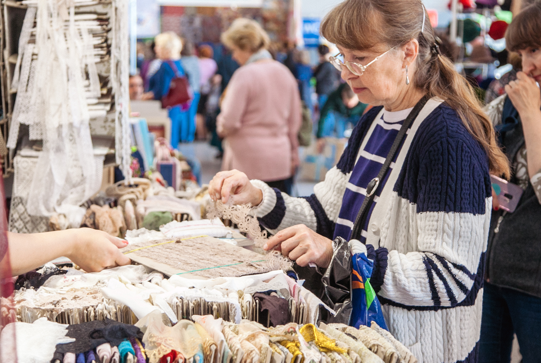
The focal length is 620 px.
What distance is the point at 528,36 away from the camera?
2048 millimetres

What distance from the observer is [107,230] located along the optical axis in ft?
7.63

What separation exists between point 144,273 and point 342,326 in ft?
1.98

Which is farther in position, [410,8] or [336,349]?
[410,8]

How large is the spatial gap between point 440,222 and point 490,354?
3.35 feet

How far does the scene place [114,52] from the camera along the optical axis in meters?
2.53

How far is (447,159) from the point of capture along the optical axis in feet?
4.41

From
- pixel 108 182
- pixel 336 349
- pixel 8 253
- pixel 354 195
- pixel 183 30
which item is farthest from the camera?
pixel 183 30

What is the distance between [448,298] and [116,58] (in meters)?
1.76

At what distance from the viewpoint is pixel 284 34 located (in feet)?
32.1

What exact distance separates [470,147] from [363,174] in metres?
0.33

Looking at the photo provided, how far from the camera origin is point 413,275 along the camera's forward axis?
4.28 feet

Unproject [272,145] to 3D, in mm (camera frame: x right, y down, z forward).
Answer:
(18, -274, 4658)

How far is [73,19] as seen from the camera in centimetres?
242

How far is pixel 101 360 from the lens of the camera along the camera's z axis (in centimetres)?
109

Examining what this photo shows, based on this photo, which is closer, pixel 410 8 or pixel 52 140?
pixel 410 8

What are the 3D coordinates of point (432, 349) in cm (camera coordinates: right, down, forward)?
(37, 38, 141)

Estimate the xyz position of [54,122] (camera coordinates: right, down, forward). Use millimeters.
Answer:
(-830, -228, 2416)

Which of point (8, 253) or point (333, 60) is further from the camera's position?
point (333, 60)

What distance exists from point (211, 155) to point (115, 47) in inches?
306

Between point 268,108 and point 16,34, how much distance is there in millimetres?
2257

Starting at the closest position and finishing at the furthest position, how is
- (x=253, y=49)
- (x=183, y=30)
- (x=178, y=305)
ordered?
(x=178, y=305) → (x=253, y=49) → (x=183, y=30)

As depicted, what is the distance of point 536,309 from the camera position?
6.41 ft
